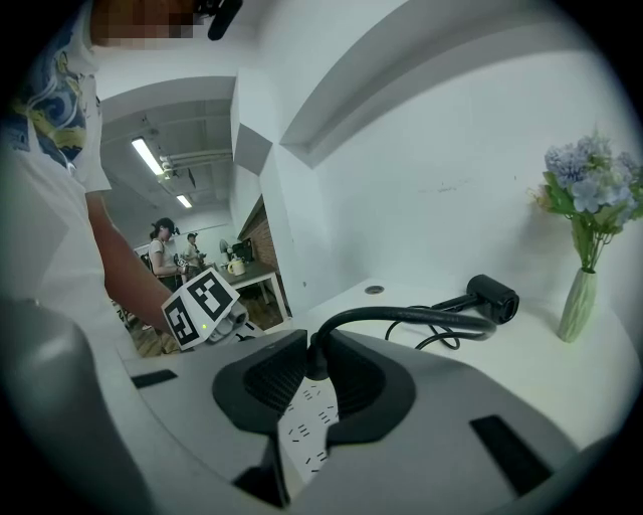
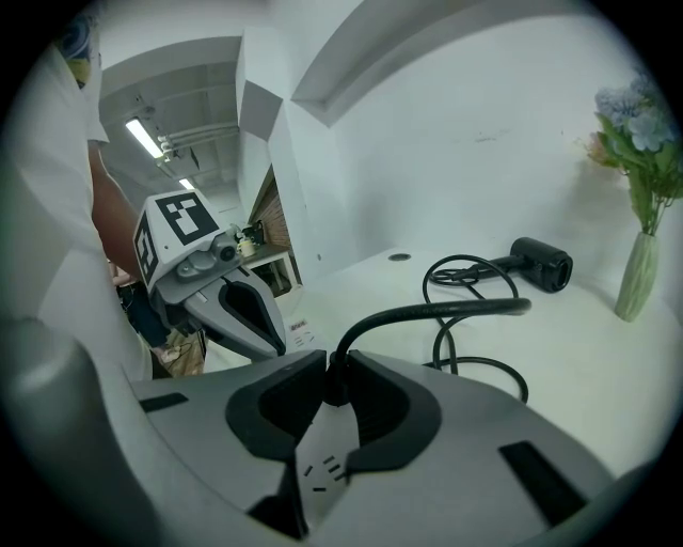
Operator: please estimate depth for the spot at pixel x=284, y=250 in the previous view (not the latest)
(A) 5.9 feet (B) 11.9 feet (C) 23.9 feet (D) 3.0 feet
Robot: D
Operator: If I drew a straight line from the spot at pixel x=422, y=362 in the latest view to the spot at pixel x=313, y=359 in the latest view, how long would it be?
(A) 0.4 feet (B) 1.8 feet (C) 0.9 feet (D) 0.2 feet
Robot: A
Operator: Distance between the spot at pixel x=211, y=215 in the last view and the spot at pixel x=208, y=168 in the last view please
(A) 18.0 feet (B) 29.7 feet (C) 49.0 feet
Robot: A
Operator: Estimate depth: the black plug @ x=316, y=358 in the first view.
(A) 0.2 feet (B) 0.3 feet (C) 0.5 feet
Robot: B
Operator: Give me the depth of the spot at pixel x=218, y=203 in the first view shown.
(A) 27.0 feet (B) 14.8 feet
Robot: B
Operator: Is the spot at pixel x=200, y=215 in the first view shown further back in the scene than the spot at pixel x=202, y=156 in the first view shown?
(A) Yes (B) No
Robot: A
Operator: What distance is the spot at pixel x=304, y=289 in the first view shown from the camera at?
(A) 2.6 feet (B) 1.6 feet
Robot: A
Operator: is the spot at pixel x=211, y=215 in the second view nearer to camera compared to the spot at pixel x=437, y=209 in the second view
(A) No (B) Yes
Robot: B
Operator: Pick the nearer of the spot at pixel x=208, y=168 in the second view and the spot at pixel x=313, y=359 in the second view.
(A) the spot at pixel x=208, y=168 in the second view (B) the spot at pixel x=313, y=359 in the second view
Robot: B
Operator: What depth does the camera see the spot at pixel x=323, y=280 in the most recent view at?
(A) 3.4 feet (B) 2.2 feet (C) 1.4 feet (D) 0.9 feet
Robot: C
